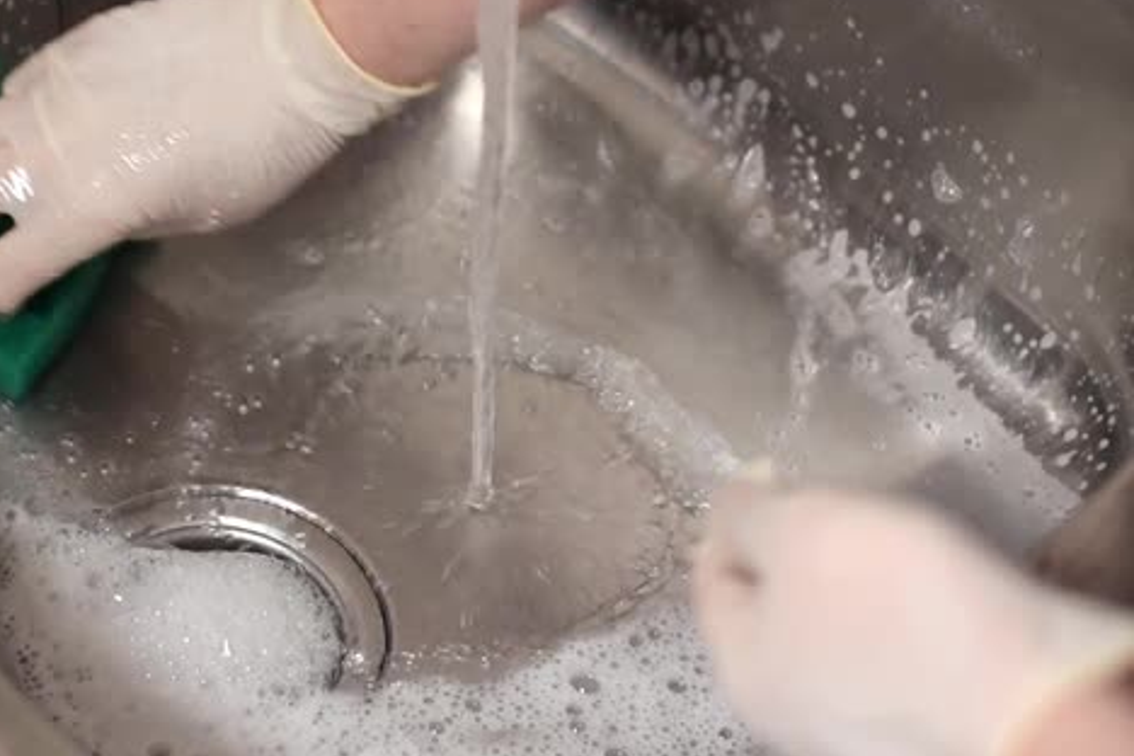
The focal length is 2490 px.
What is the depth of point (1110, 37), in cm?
85.3
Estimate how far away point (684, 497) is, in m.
0.91
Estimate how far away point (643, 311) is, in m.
0.95
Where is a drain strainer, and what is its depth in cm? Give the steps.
Pixel: (275, 541)
Edges: (141, 495), (388, 626)
Apparent size = √((388 − 141)² + (626 − 495)²) = 280 px
Actual size ≈ 10.0 cm
Distance from the camera = focal length × actual size / apparent size = 2490 × 10.0 / 280 = 88.9 cm
